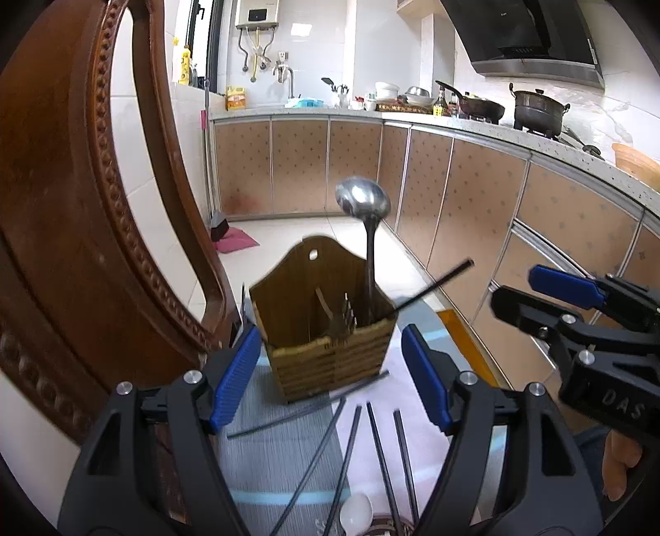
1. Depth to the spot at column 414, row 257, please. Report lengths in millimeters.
Close to 1340 millimeters.
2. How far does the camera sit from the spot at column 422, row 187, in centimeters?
Roughly 118.5 centimeters from the viewpoint.
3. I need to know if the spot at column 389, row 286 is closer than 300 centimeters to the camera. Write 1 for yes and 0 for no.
1
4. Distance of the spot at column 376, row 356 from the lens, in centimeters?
The spot at column 376, row 356 sits about 29.3 centimeters away.
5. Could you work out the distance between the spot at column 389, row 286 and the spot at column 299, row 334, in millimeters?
Somewhere around 946 millimeters.
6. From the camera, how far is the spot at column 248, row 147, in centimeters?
The depth is 146.9 centimeters.
